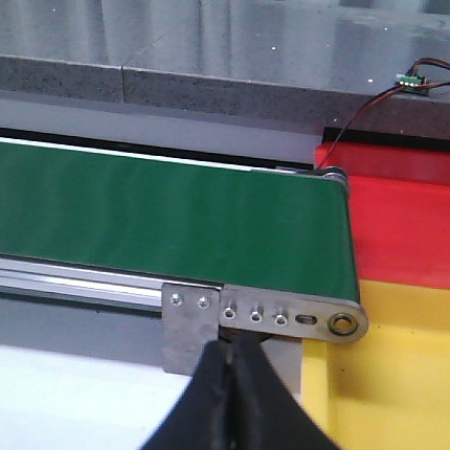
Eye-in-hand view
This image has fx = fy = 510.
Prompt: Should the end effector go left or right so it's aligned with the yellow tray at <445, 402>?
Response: Right

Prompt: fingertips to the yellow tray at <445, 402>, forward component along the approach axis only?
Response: 160 mm

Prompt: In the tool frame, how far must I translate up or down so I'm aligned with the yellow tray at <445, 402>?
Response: 130 mm down

